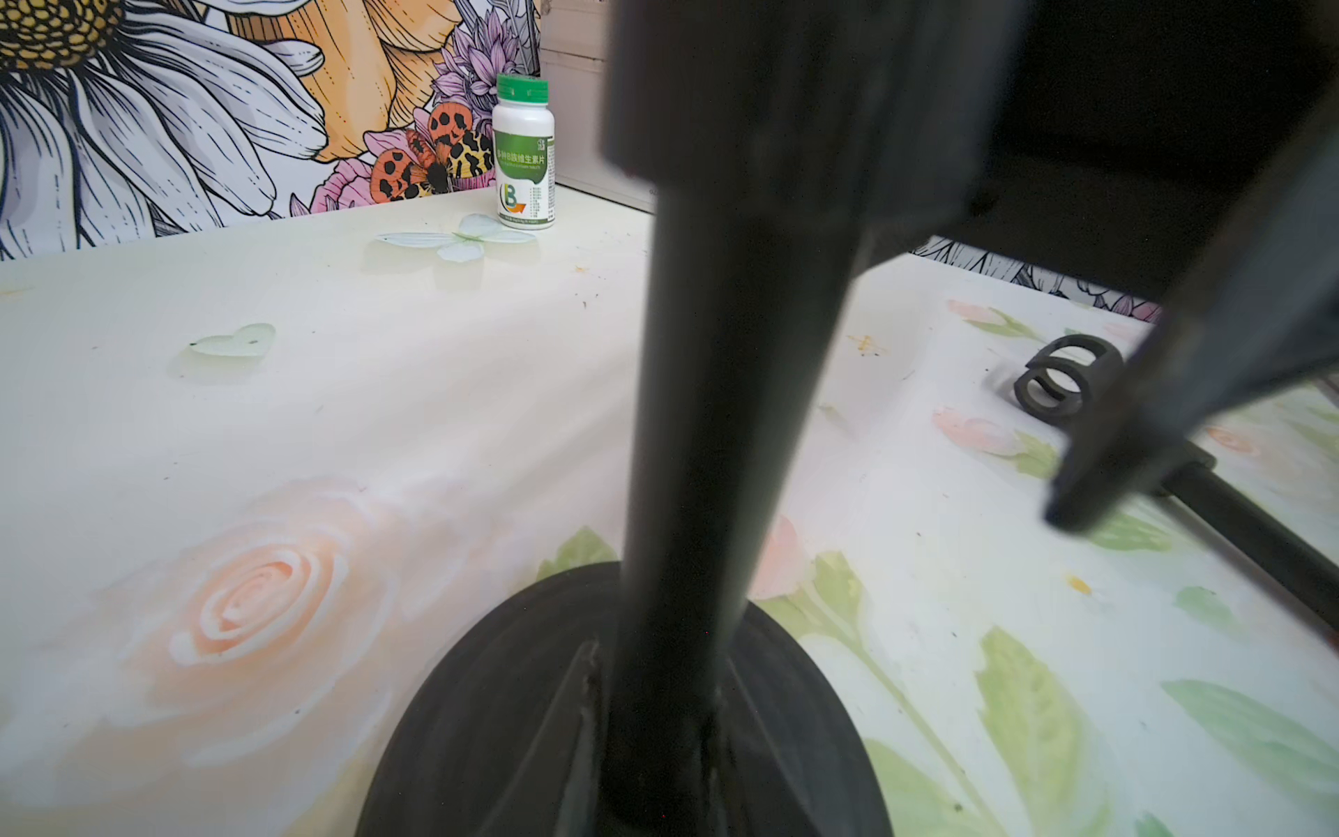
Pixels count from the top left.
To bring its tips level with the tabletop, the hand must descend 4.0 cm.
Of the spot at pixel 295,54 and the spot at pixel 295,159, the spot at pixel 295,159 is lower.
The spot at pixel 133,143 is 4.9 cm above the tabletop.
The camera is 13.5 cm above the tabletop.
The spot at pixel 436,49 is 11.3 cm above the tabletop.
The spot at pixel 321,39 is 11.3 cm above the tabletop.
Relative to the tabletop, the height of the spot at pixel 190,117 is 6.3 cm.
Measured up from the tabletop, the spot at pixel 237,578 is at 0.0 cm.
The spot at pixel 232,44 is 10.6 cm above the tabletop.
